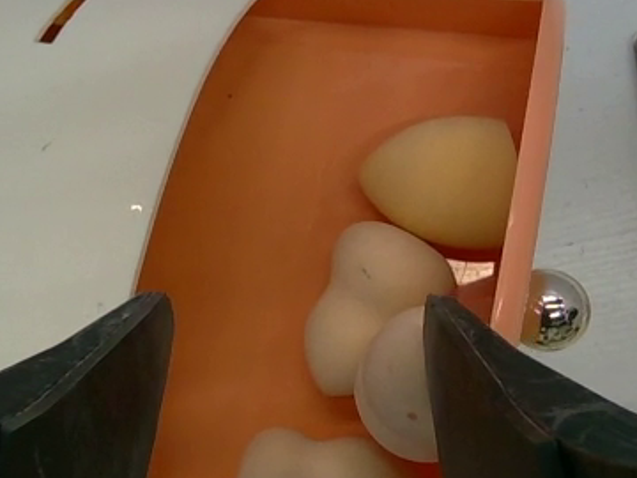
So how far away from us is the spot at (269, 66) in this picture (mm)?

252mm.

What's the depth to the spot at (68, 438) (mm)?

92mm.

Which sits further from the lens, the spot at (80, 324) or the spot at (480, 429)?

The spot at (80, 324).

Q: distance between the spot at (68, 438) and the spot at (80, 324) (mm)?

92mm.

